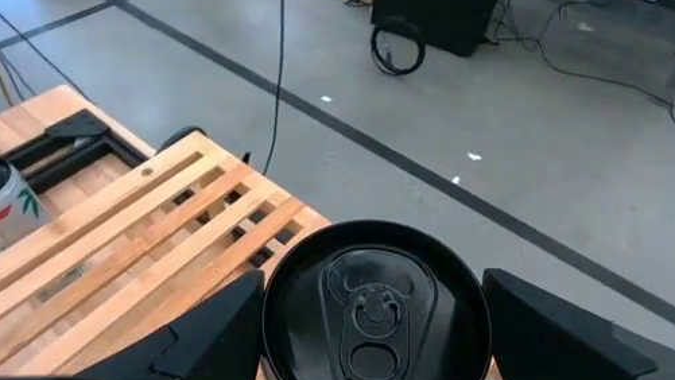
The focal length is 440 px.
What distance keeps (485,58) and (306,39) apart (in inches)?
38.76

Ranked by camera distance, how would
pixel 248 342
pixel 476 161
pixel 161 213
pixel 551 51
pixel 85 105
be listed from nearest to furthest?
pixel 248 342, pixel 161 213, pixel 85 105, pixel 476 161, pixel 551 51

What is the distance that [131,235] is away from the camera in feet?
1.021

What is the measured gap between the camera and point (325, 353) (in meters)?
0.095

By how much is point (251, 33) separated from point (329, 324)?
255.8 cm

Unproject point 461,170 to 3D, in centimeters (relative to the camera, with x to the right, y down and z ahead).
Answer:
(50.8, -7.8, 178.5)

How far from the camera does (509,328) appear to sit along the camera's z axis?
0.089 meters

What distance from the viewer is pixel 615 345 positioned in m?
0.064

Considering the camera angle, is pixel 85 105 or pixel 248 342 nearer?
pixel 248 342

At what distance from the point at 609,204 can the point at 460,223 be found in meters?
0.627

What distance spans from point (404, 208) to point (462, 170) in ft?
1.111

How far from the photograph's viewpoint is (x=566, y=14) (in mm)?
2778

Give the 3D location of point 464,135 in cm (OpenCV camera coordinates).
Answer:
(56.3, -24.0, 194.0)

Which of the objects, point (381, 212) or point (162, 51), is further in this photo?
point (162, 51)

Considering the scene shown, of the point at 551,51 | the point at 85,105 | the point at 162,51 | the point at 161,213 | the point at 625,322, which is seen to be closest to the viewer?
the point at 161,213

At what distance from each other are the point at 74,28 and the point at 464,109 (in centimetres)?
210.3

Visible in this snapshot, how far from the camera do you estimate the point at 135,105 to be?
196.5cm

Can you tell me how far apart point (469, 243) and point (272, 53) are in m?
1.450

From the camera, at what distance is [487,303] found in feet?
0.328

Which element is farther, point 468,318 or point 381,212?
point 381,212

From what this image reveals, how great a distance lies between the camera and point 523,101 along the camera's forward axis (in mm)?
2133

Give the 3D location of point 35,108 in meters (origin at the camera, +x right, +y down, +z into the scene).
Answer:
(-0.436, -0.117, 0.628)

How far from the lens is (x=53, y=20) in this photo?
2422 millimetres
